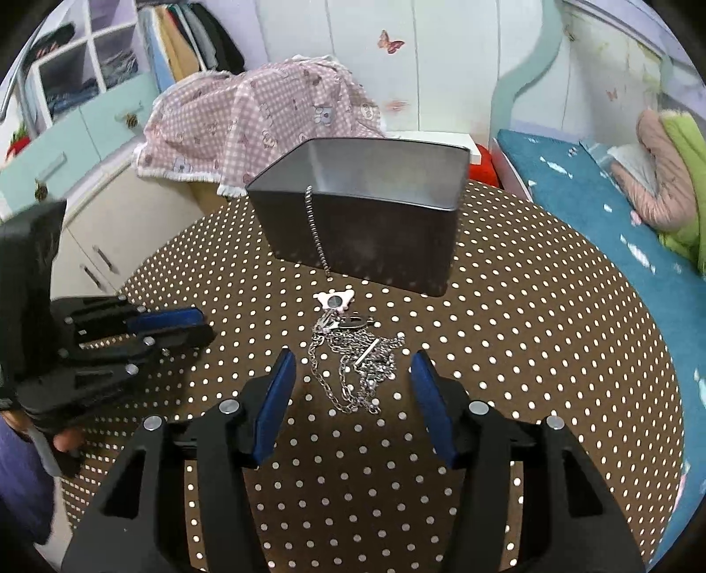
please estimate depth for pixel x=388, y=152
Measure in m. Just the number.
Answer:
0.181
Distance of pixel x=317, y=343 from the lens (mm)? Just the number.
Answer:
164
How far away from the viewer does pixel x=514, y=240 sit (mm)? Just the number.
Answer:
199
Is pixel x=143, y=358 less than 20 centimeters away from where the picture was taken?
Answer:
yes
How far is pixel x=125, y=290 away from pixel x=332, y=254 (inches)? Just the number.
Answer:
10.0
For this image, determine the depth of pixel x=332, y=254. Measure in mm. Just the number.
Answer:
186
